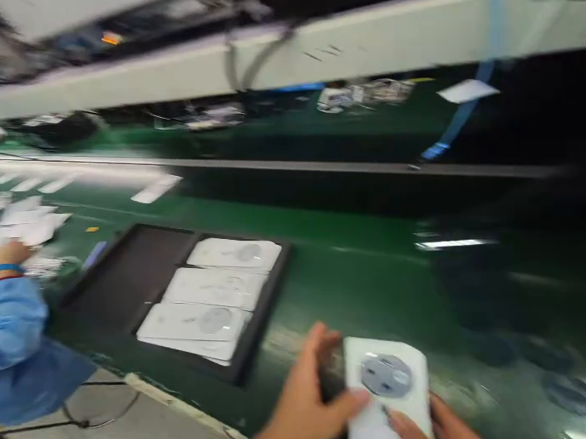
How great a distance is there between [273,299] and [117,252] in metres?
0.414

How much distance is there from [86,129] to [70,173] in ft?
1.736

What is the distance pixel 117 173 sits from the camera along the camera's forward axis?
2.975 ft

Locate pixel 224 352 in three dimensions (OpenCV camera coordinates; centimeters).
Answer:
(-10.4, 26.0, 40.2)

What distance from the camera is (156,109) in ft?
3.467

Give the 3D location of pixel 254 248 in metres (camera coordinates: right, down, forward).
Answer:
(-0.078, 0.076, 0.529)

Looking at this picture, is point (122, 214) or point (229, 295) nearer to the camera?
point (229, 295)

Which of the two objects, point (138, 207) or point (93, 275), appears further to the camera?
point (138, 207)

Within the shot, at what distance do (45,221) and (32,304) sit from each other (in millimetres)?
471

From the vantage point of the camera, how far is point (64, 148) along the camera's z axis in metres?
1.345

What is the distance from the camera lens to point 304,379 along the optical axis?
0.324 meters

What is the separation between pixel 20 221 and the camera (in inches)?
30.50

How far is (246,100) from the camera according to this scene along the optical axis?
1046 mm

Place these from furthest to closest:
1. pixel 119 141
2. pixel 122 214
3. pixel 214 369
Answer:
pixel 119 141, pixel 122 214, pixel 214 369

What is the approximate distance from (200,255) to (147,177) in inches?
21.68

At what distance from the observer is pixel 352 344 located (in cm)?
35.1

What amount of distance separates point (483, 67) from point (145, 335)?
4.424 ft

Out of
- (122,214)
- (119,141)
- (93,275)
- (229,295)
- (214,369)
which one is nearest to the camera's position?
(214,369)

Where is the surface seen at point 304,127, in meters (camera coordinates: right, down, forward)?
(0.044, -0.511, 1.095)

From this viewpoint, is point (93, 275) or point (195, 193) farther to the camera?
point (195, 193)

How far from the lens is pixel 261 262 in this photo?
0.504 meters

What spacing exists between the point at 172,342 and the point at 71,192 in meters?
0.879

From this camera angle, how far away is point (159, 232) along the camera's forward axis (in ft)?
1.994
